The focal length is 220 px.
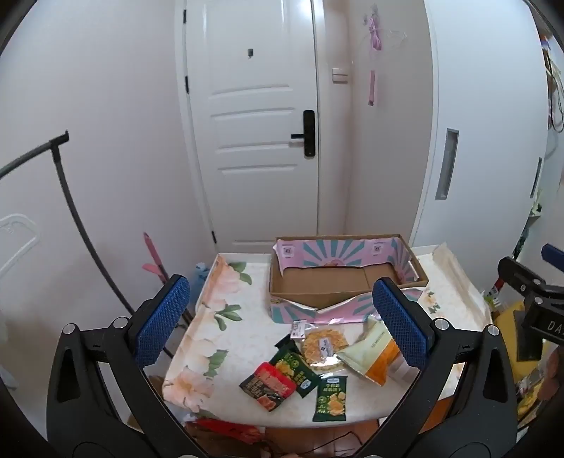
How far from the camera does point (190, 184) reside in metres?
1.284

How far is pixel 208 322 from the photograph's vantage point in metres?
0.412

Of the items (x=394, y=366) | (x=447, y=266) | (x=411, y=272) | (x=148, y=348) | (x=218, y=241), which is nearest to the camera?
(x=148, y=348)

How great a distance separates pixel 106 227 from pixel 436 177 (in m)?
1.066

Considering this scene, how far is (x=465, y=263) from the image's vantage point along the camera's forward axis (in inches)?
24.27

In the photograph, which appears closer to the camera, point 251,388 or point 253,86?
point 251,388

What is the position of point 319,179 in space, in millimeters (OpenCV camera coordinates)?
(222, -221, 1297)

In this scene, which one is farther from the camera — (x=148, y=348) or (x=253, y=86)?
(x=253, y=86)

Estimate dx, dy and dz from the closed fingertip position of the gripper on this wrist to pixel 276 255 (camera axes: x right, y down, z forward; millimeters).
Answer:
(-15, 52, 340)

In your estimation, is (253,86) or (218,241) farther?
(218,241)

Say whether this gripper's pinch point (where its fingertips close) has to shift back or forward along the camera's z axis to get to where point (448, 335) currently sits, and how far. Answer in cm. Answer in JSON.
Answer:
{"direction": "back", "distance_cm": 7.6}

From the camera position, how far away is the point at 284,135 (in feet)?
3.849

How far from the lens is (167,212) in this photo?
103.7 cm

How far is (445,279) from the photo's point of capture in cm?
45.1

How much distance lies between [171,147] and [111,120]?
466 mm

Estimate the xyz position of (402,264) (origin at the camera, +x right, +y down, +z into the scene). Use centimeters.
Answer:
(28.8, 11.8, 46.1)

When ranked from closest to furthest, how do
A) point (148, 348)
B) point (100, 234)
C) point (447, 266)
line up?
point (148, 348) < point (447, 266) < point (100, 234)

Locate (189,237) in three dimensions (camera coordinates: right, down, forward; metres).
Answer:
(-0.587, 0.141, 1.274)

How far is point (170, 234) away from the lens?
3.465ft

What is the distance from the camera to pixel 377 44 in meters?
0.535

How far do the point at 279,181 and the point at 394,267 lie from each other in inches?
36.95

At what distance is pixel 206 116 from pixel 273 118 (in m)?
0.401

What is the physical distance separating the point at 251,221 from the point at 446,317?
4.192ft

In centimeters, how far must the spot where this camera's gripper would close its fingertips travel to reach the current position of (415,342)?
8.7

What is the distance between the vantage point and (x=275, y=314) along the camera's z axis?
15.67 inches

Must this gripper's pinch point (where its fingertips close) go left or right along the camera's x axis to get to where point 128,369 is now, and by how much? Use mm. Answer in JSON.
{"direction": "left", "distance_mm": 47}

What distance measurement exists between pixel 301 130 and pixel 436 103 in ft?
2.821
